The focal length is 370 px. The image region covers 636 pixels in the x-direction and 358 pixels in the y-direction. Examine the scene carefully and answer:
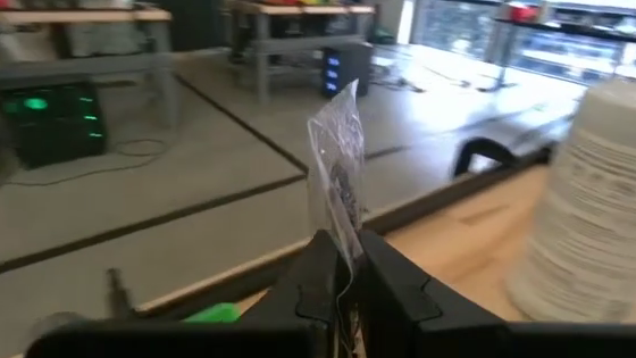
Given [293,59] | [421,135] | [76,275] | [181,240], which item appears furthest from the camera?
[293,59]

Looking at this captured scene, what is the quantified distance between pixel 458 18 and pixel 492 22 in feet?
1.562

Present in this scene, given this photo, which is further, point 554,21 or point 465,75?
point 465,75

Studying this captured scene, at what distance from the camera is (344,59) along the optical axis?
3634 millimetres

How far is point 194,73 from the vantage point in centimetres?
455.5

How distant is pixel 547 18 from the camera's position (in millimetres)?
3580

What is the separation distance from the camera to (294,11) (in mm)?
3400

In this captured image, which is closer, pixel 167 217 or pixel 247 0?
pixel 167 217

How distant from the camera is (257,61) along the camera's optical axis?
3.608 meters

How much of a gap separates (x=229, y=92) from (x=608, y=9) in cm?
367.7

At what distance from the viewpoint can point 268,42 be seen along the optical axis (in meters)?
3.485

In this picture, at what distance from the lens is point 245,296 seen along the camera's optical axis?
35.1 centimetres

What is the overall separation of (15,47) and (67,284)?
6.100ft

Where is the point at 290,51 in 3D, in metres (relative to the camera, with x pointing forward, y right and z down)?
(3.646, -0.277, -1.258)

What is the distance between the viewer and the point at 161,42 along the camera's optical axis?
2780 mm

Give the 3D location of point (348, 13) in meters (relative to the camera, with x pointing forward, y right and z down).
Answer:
(3.658, 0.297, -1.647)

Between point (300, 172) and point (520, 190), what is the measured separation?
193.3cm

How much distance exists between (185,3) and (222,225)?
2950 millimetres

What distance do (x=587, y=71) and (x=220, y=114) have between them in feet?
11.996

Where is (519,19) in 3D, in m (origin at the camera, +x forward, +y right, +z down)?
(3.709, 2.035, -1.606)

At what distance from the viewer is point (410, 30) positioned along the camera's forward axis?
17.251ft

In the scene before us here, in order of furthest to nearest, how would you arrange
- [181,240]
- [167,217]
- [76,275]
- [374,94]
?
[374,94] → [167,217] → [181,240] → [76,275]
